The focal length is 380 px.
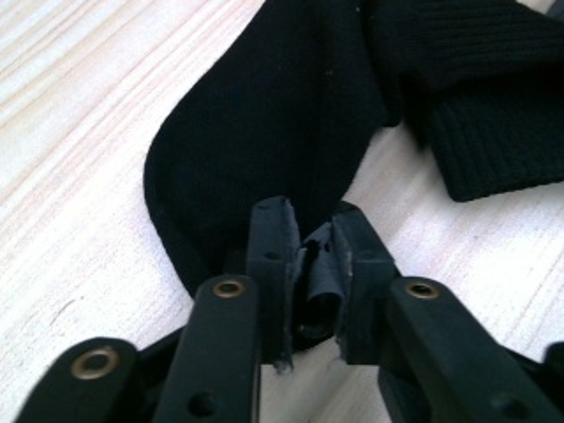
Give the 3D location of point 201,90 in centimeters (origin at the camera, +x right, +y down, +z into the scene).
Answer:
(-2.6, -3.9, 12.3)

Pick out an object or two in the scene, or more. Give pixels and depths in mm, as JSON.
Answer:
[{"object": "sock", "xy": [277, 113], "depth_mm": 115}]

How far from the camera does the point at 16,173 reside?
0.426ft

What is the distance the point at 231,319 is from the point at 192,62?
0.11 metres

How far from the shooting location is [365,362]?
79 mm

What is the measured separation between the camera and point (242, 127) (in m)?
0.11

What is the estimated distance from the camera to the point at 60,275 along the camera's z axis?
0.12 meters

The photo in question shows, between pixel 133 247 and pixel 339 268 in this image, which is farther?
pixel 133 247

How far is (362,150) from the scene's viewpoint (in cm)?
10.1

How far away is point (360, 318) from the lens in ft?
0.25

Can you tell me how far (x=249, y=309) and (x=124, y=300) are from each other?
0.07 m

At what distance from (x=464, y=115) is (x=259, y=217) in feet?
0.21

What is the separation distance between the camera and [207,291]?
0.226 ft

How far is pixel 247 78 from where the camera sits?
4.83 inches

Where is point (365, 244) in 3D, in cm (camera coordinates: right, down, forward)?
(1.7, 0.7, 8.0)

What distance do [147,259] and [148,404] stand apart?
0.206 ft

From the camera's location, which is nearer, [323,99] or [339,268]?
[339,268]

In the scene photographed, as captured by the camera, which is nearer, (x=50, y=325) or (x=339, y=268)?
(x=339, y=268)
